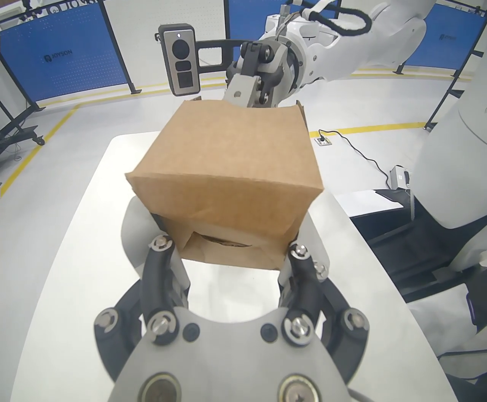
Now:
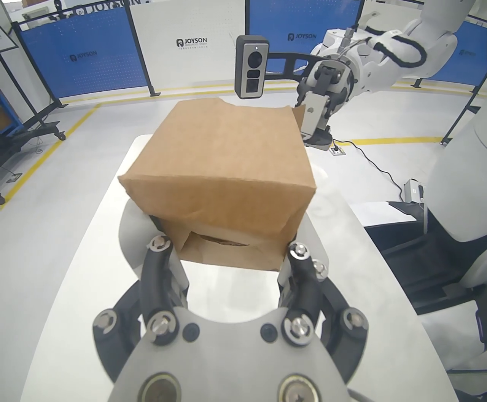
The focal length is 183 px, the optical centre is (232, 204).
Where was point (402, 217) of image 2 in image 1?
[389, 205]
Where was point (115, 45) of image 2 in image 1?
[90, 43]
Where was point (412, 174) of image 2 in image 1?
[397, 160]
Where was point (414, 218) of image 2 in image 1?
[401, 205]
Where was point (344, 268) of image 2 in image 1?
[332, 262]
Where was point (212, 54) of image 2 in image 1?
hidden
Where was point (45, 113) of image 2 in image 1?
[22, 118]
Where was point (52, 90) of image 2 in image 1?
[28, 94]
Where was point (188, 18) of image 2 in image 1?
[166, 11]
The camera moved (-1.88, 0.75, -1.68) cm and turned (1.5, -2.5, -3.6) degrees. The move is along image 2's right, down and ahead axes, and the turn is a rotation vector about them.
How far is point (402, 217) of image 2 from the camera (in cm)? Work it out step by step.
In image 1: (389, 205)
Lens distortion: too large to triangulate
Depth ≈ 69.0 cm
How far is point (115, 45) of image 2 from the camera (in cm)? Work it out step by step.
In image 1: (90, 43)
Lens distortion: too large to triangulate
Depth ≈ 227.7 cm
